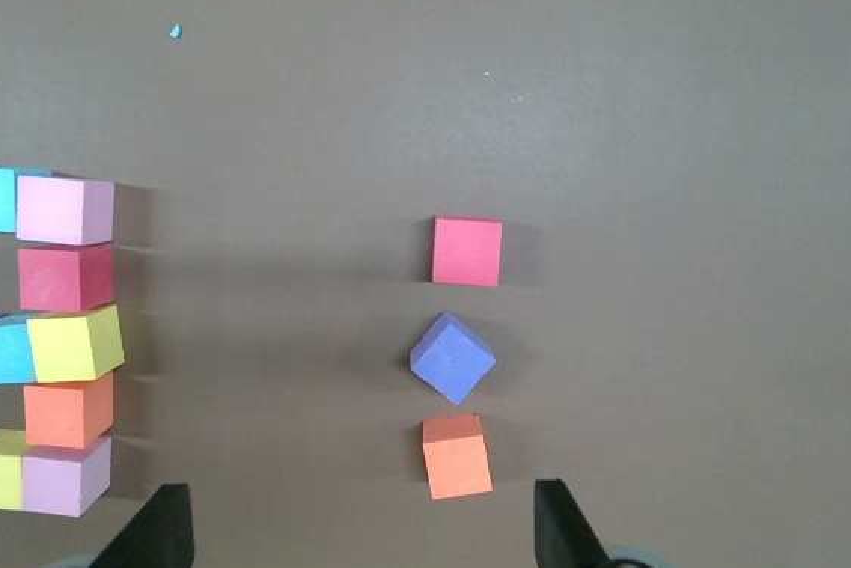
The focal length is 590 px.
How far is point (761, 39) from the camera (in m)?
0.55
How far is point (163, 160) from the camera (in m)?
0.58
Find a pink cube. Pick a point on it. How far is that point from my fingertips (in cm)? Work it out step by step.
Where the fingertips would meet: pixel (364, 488), depth ≈ 16.4 cm
Pink cube: pixel (65, 478), depth ≈ 57.4 cm
Ahead = object depth − fingertip depth = 57.4 − 16.4 = 41.0 cm
Right of the fingertips ≈ -32.5 cm
Down from the fingertips ≈ 14.1 cm
Total distance = √(ahead² + right² + down²) = √(41.0² + (-32.5)² + 14.1²) = 54.2 cm
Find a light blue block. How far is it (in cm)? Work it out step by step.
Pixel: (451, 357)
Opposite edges: (423, 335), (478, 380)
Size in the image = √((478 − 423)² + (380 − 335)²) = 71 px
True size ≈ 6.8 cm
Distance from the camera = focal length × true size ÷ size in the image = 590 × 6.8 ÷ 71 = 56.5 cm
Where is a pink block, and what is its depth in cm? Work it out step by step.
Pixel: (467, 243)
Opposite edges: (433, 249), (498, 253)
Size in the image = √((498 − 433)² + (253 − 249)²) = 65 px
True size ≈ 5.9 cm
Distance from the camera = focal length × true size ÷ size in the image = 590 × 5.9 ÷ 65 = 53.6 cm
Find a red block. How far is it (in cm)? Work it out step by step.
Pixel: (62, 277)
Opposite edges: (65, 245), (67, 312)
Size in the image = √((67 − 65)² + (312 − 245)²) = 67 px
True size ≈ 6.3 cm
Distance from the camera = focal length × true size ÷ size in the image = 590 × 6.3 ÷ 67 = 55.5 cm
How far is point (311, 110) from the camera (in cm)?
57.3
